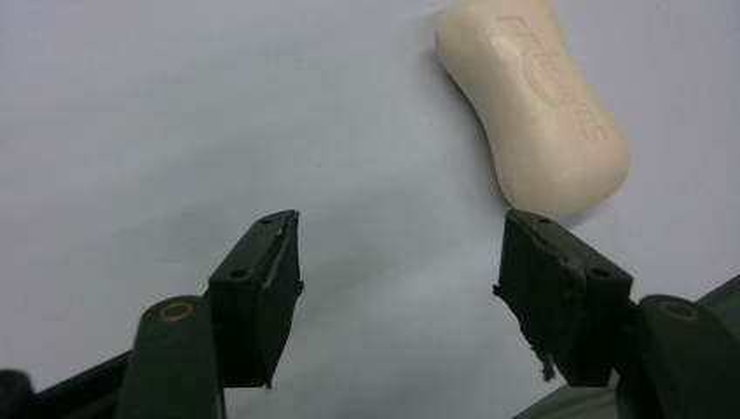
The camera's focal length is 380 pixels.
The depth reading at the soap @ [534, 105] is 13 cm.
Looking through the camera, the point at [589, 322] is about 7 cm away.
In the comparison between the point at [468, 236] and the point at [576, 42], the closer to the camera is the point at [468, 236].
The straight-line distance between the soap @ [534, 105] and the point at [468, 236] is 5 cm.
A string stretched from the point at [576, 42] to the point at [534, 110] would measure 9 cm.
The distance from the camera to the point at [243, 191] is 14 cm.
